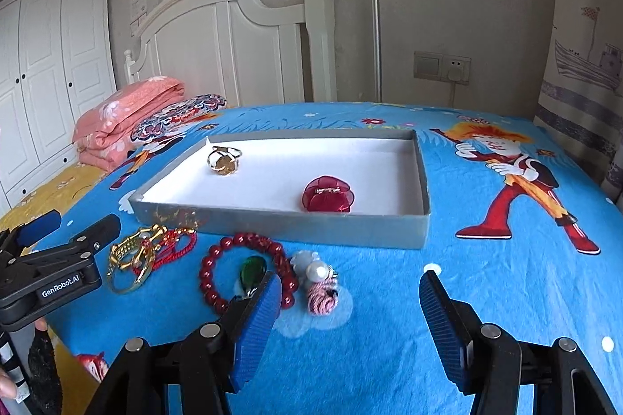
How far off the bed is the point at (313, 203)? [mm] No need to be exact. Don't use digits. nineteen millimetres
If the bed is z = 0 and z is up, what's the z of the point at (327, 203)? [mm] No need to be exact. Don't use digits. twenty-one millimetres
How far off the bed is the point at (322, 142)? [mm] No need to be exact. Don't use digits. sixteen millimetres
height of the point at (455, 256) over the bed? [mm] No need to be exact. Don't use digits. zero millimetres
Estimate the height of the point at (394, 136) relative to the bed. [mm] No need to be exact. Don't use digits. twenty-four millimetres
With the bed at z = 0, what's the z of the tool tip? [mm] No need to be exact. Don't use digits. forty millimetres
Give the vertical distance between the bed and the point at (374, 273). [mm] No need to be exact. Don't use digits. zero millimetres
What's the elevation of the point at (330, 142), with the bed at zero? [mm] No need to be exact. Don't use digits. sixteen millimetres
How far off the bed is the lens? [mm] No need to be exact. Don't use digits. one hundred forty-six millimetres
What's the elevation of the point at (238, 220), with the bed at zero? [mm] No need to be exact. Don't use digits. twenty millimetres
